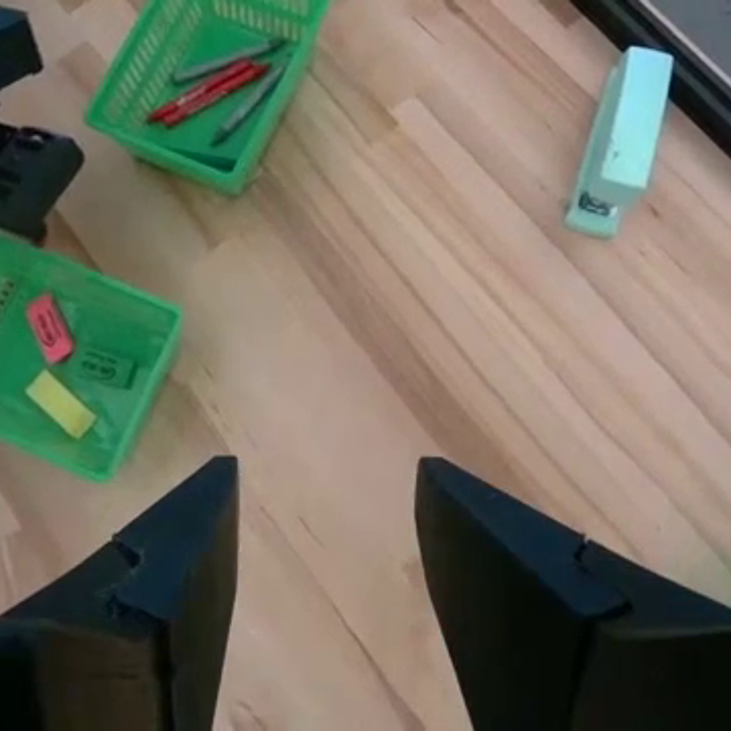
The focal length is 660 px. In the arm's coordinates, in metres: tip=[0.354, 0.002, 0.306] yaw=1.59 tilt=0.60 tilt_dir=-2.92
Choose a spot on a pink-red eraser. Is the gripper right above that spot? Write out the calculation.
Pink-red eraser: at (51, 327)
Going straight down, the gripper lands at: (354, 512)
Gap right in the image: about -0.201 m
Gap up in the image: about 0.121 m
Image right, in the arm's axes = (cos(yaw), sin(yaw)) = (cos(1.59), sin(1.59)) = (-0.019, 1.000)
Image up, in the arm's axes = (-sin(yaw), cos(yaw)) = (-1.000, -0.019)
Move = gap right * image right + gap up * image up = -0.201 * (-0.019, 1.000) + 0.121 * (-1.000, -0.019) = (-0.117, -0.203) m
New position = tip + move = (0.354, 0.002) + (-0.117, -0.203) = (0.237, -0.201) m
Distance to move = sqrt((-0.117)^2 + (-0.203)^2) = 0.234 m
Lined up (within 0.02 m)? 0.234 >= 0.02, so no
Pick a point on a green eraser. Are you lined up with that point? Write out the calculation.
Green eraser: at (108, 372)
Going straight down, the gripper lands at: (354, 512)
Gap right in the image: about -0.162 m
Gap up in the image: about 0.091 m
Image right, in the arm's axes = (cos(yaw), sin(yaw)) = (cos(1.59), sin(1.59)) = (-0.019, 1.000)
Image up, in the arm's axes = (-sin(yaw), cos(yaw)) = (-1.000, -0.019)
Move = gap right * image right + gap up * image up = -0.162 * (-0.019, 1.000) + 0.091 * (-1.000, -0.019) = (-0.088, -0.164) m
New position = tip + move = (0.354, 0.002) + (-0.088, -0.164) = (0.266, -0.162) m
Distance to move = sqrt((-0.088)^2 + (-0.164)^2) = 0.186 m
Lined up (within 0.02 m)? 0.186 >= 0.02, so no
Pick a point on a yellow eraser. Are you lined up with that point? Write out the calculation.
Yellow eraser: at (59, 403)
Going straight down, the gripper lands at: (354, 512)
Gap right in the image: about -0.194 m
Gap up in the image: about 0.070 m
Image right, in the arm's axes = (cos(yaw), sin(yaw)) = (cos(1.59), sin(1.59)) = (-0.019, 1.000)
Image up, in the arm's axes = (-sin(yaw), cos(yaw)) = (-1.000, -0.019)
Move = gap right * image right + gap up * image up = -0.194 * (-0.019, 1.000) + 0.070 * (-1.000, -0.019) = (-0.066, -0.195) m
New position = tip + move = (0.354, 0.002) + (-0.066, -0.195) = (0.288, -0.193) m
Distance to move = sqrt((-0.066)^2 + (-0.195)^2) = 0.206 m
Lined up (within 0.02 m)? 0.206 >= 0.02, so no
